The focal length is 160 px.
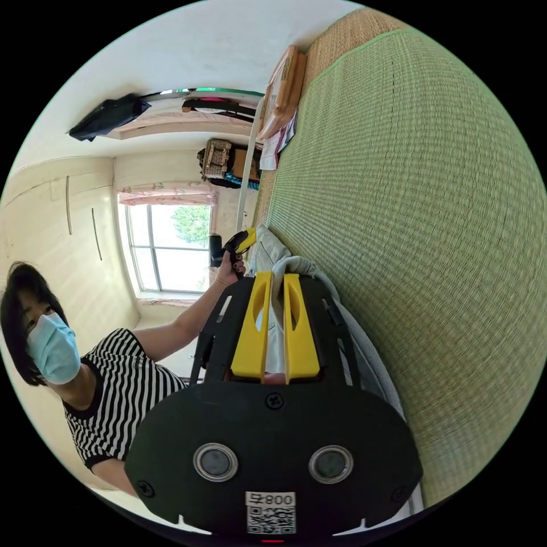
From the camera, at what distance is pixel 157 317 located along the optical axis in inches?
119.21

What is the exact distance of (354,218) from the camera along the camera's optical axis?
0.147 meters

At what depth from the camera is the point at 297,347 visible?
0.223 ft

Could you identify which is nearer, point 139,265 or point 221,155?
point 221,155

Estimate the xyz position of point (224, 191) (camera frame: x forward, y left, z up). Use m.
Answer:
(2.130, 0.771, 1.301)

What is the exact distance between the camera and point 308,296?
0.311 feet

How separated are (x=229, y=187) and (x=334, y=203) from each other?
221.1cm

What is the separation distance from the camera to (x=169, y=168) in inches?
67.94

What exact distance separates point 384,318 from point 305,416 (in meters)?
0.107

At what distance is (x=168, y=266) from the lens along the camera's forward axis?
2.785 m

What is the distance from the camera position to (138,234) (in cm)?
231.3

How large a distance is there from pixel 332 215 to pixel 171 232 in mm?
3038

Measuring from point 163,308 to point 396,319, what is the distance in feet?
12.661

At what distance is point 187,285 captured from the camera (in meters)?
3.081

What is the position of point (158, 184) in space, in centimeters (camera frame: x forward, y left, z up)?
(178.7, 179.1, 143.0)

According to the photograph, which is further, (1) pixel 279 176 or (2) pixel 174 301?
(2) pixel 174 301

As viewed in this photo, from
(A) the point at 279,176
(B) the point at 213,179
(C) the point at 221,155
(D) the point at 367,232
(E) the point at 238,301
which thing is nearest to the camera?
(E) the point at 238,301

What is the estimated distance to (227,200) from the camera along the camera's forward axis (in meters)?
2.222

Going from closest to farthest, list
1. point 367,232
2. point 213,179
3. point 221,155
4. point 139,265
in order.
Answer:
point 367,232 < point 221,155 < point 213,179 < point 139,265

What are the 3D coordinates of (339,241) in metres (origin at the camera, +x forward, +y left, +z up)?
(0.171, -0.074, 0.042)

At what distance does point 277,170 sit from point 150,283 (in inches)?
148.51

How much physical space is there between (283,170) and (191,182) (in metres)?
2.307
